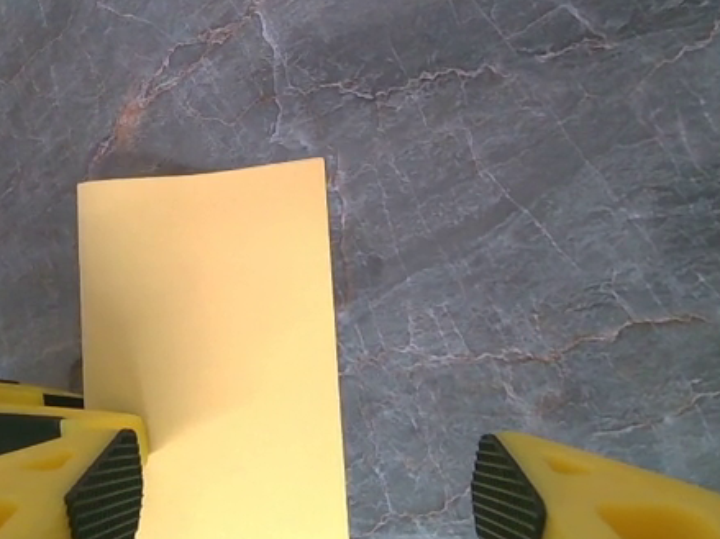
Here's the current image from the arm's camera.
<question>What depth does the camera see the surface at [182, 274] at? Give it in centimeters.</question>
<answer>19.8 centimetres.</answer>
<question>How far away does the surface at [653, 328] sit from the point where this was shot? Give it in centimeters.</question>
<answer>14.3 centimetres.</answer>
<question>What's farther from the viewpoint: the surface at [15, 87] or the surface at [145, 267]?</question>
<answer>The surface at [15, 87].</answer>
